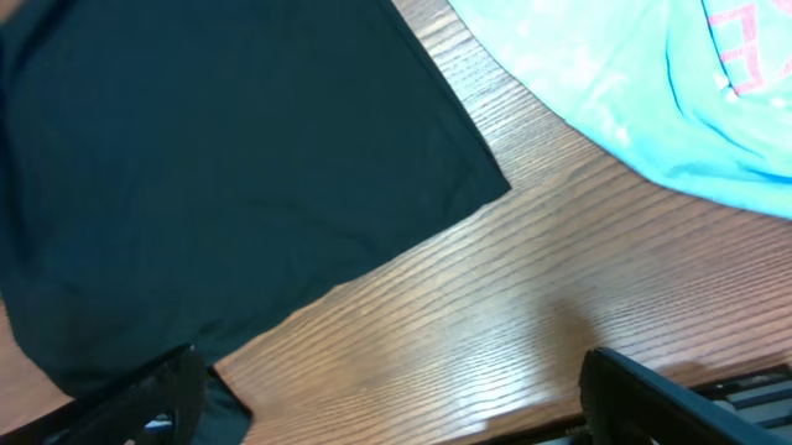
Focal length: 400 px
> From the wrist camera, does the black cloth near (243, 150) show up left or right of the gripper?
Hmm, left.
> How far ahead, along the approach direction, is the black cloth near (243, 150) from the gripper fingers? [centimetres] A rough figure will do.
Roughly 32 centimetres ahead of the tips.
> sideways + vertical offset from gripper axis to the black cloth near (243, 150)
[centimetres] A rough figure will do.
Go 15 centimetres left and 3 centimetres down.
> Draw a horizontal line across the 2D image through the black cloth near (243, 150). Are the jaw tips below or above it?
The jaw tips appear below the black cloth near (243, 150) in the 2D image.
